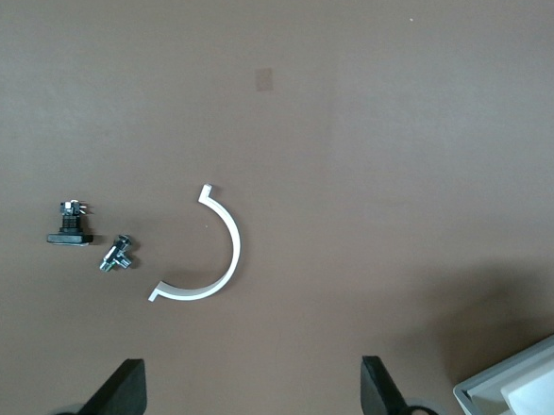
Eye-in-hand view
What's the sideways correction so the jaws line up with the white curved strip? No need to be exact. Answer: left 16 centimetres
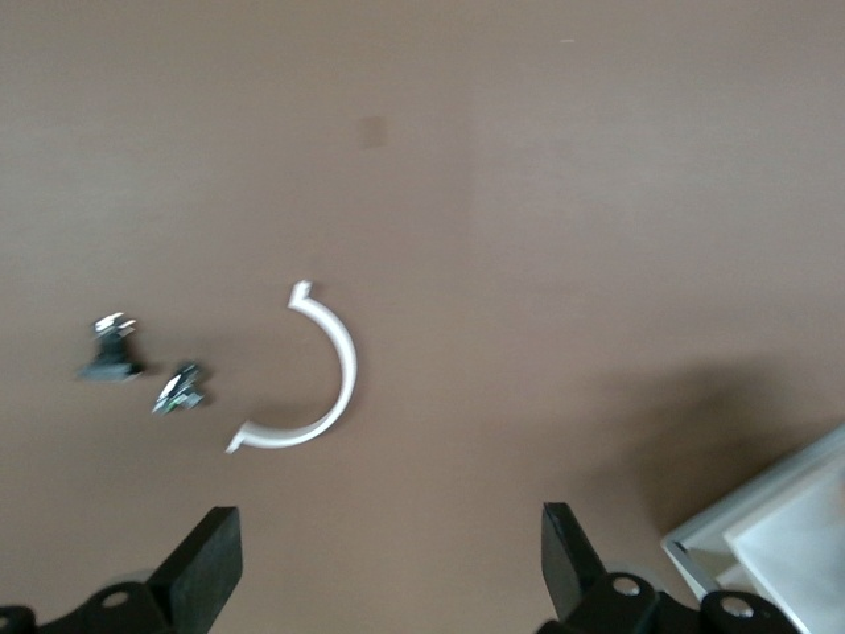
What's the sideways correction so the jaws line up with the white curved strip? No need to be exact. Answer: left 18 centimetres
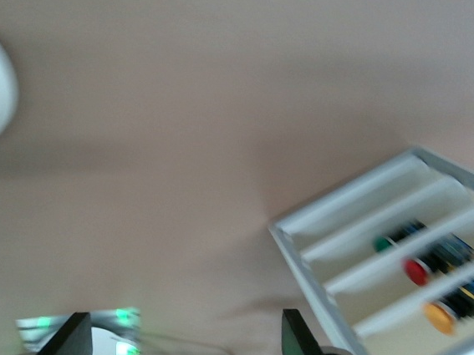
What's the sideways correction so the jaws line up with the white curved strip? No need to be exact. Answer: left 22 centimetres
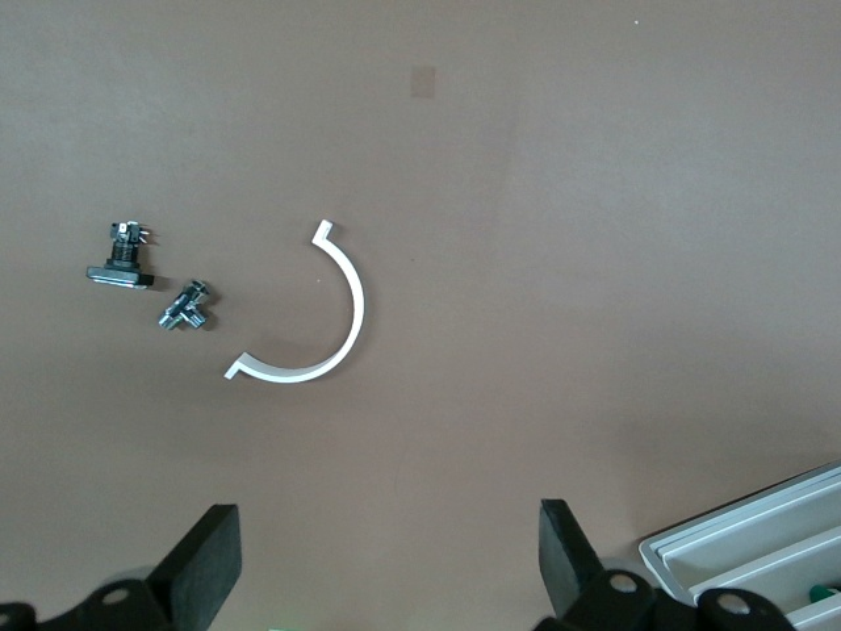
What's the sideways correction so the jaws line up with the white curved strip? No need to be exact. Answer: left 18 centimetres
